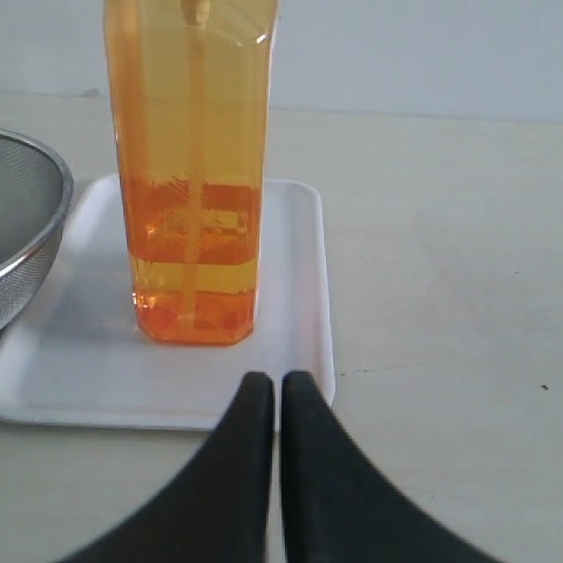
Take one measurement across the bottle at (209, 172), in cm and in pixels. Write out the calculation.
Real size: about 7.2 cm
Edge pixels: (120, 172), (262, 172)
Apparent size = 262 - 120 = 142 px
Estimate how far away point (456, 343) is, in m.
0.377
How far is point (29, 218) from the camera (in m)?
0.394
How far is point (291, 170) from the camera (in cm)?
55.4
